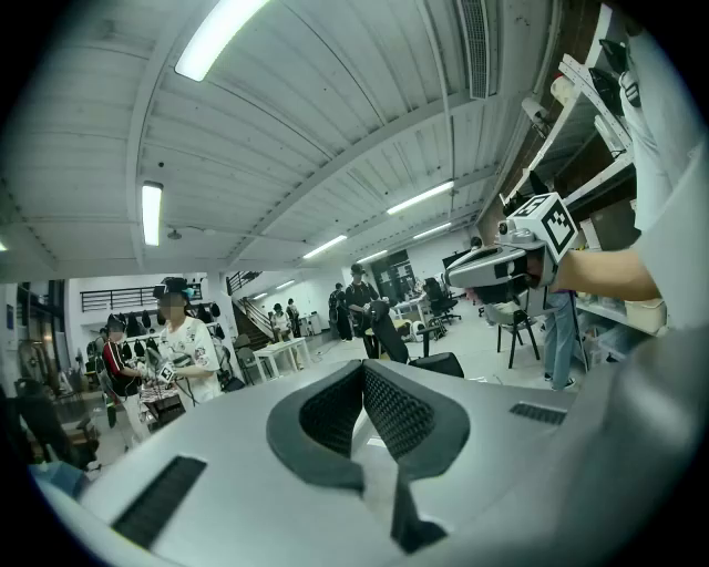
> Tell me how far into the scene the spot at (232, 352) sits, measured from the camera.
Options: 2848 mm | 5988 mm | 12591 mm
2848 mm
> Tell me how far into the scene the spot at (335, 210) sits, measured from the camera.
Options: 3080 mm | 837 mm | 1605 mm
3080 mm
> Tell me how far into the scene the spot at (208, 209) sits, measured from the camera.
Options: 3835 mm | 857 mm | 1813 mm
1813 mm
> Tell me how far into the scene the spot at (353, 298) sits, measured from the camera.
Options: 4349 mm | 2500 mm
2500 mm
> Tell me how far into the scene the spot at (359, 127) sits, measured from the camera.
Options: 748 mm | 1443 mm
1443 mm
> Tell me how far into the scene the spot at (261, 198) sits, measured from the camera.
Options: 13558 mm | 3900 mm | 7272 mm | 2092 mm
2092 mm
